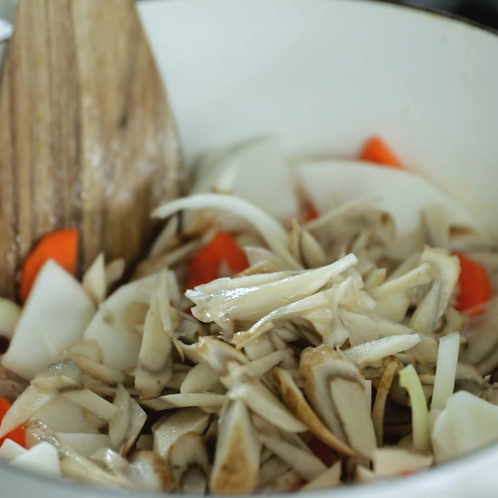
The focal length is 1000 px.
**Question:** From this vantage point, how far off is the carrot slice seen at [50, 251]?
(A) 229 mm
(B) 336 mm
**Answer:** B

